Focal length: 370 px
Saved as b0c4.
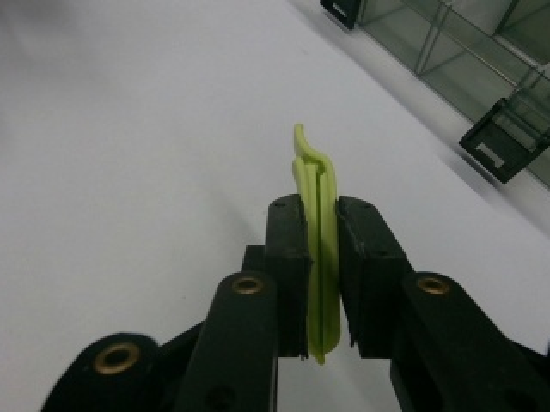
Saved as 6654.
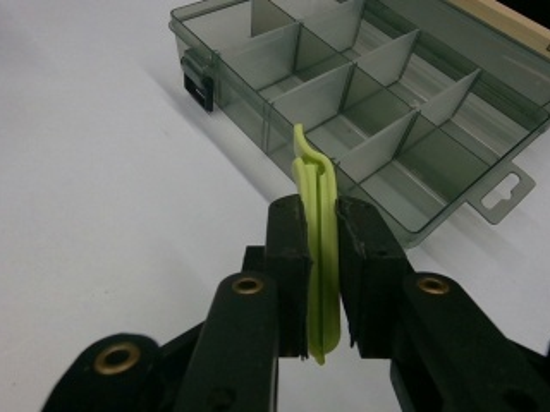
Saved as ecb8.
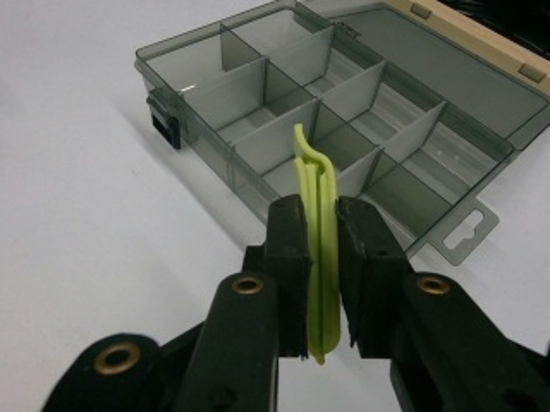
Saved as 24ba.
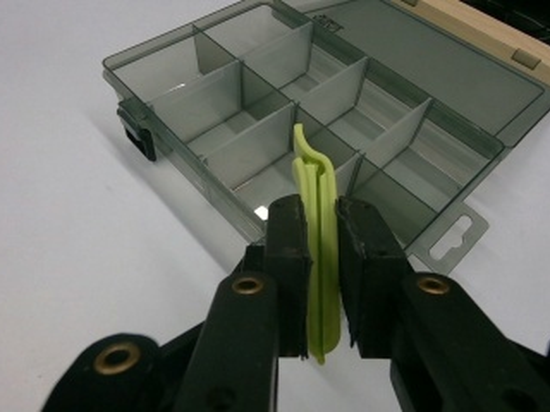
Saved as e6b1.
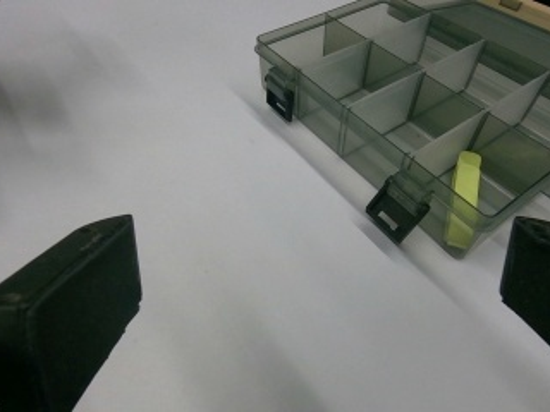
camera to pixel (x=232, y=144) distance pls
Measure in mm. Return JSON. {"estimate_mm": 258}
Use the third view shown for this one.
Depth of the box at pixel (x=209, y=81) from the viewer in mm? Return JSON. {"estimate_mm": 219}
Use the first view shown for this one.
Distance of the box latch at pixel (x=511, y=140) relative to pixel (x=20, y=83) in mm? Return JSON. {"estimate_mm": 237}
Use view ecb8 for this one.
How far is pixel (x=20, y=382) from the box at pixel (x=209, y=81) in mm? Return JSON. {"estimate_mm": 174}
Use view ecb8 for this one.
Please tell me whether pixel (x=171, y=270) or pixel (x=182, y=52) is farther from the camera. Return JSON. {"estimate": "pixel (x=182, y=52)"}
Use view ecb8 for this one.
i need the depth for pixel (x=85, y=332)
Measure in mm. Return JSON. {"estimate_mm": 177}
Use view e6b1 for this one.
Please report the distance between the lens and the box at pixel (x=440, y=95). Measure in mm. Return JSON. {"estimate_mm": 227}
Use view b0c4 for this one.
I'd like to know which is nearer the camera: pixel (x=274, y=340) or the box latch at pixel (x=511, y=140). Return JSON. {"estimate": "pixel (x=274, y=340)"}
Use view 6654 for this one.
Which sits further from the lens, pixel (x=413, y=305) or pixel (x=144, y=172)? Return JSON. {"estimate": "pixel (x=144, y=172)"}
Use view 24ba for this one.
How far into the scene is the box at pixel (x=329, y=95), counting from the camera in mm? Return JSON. {"estimate_mm": 228}
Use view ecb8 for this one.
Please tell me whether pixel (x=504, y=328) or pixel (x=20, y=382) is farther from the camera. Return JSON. {"estimate": "pixel (x=504, y=328)"}
